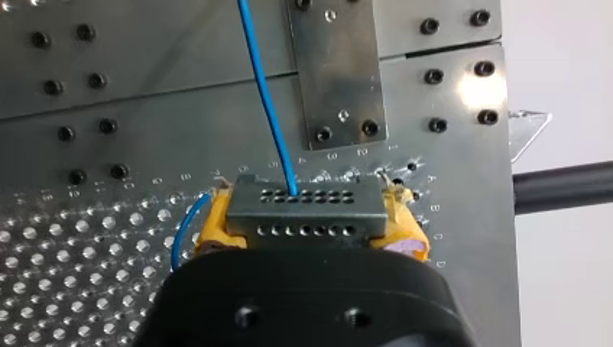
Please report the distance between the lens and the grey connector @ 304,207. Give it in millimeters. 120 millimeters
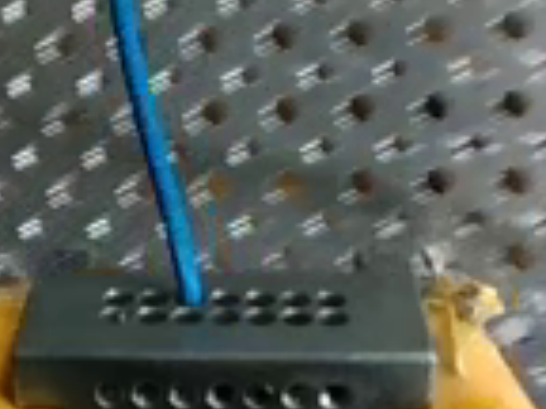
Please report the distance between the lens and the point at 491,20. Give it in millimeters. 297 millimeters
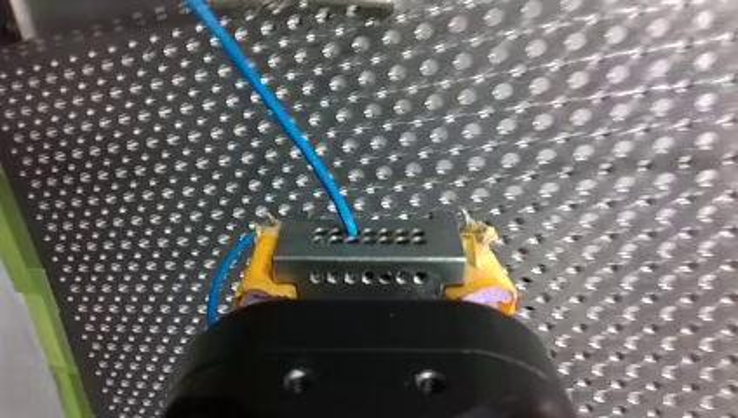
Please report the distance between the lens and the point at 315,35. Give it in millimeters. 328 millimeters
